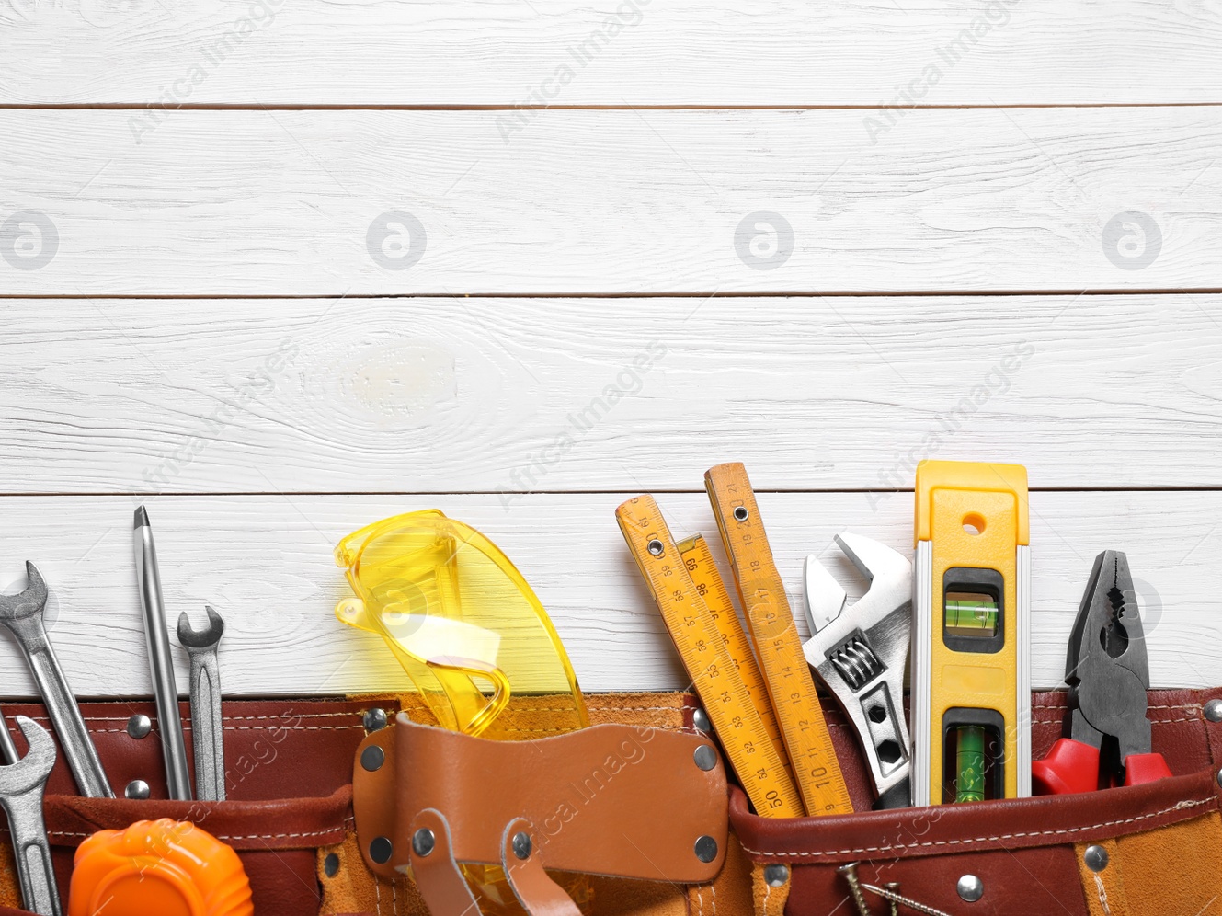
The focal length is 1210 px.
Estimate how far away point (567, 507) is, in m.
0.516
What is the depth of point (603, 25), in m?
0.523
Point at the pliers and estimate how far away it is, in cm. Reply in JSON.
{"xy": [1105, 690], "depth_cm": 47.4}
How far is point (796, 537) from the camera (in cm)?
51.4
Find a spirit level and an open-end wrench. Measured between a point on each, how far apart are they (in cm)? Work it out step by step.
Spirit level: at (971, 634), depth ≈ 46.4 cm
Open-end wrench: at (48, 677), depth ≈ 49.0 cm
Offset in the image plane ≈ 36.6 cm
Depth offset = 49.0 - 46.4 = 2.6 cm
Total distance = sqrt(offset in the image plane^2 + depth offset^2) = sqrt(36.6^2 + 2.6^2) = 36.7 cm
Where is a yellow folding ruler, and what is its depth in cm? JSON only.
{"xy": [777, 643], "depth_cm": 46.9}
